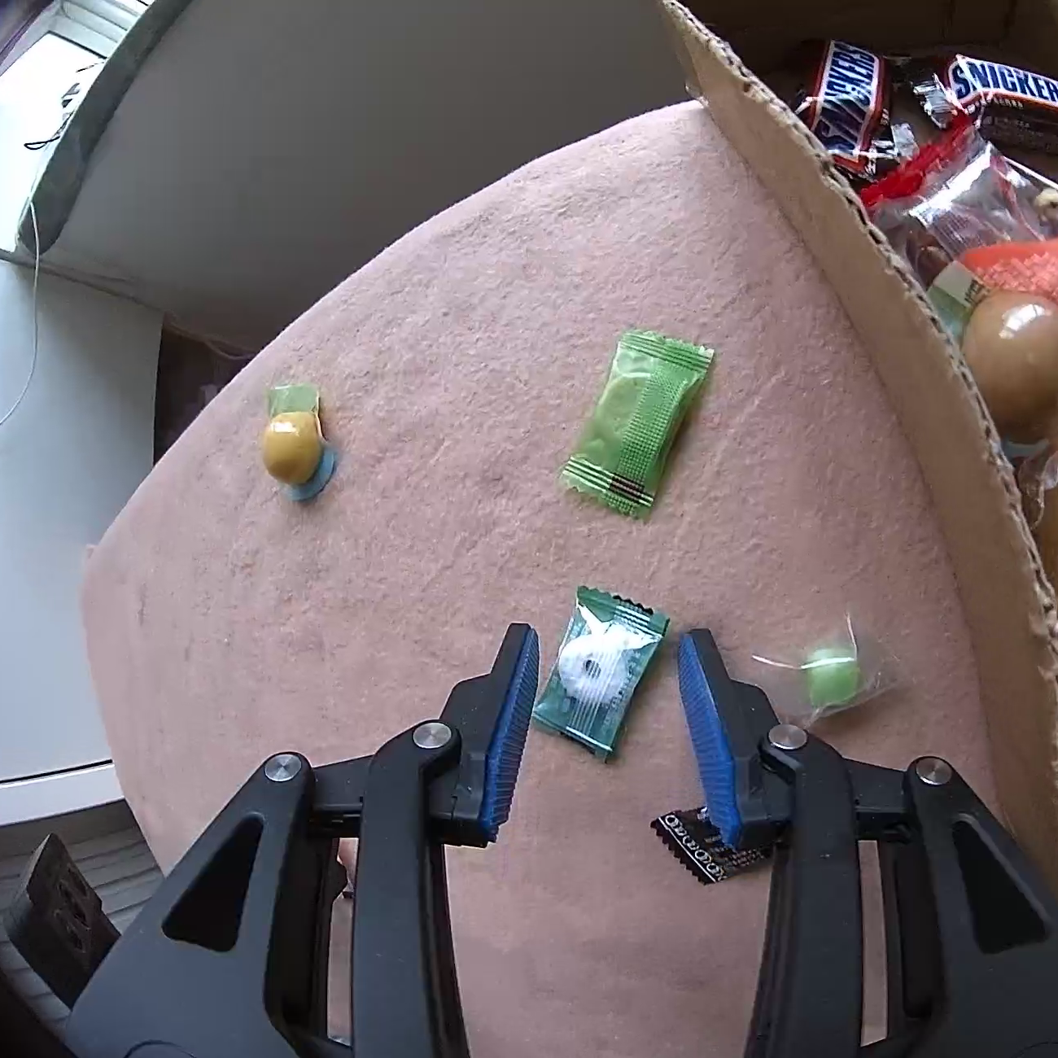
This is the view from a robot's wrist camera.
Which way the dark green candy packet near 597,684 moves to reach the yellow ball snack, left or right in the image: left.
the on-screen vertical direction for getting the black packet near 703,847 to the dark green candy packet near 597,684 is up
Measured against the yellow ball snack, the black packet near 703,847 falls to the right in the image.
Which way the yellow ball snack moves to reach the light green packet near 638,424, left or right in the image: right.
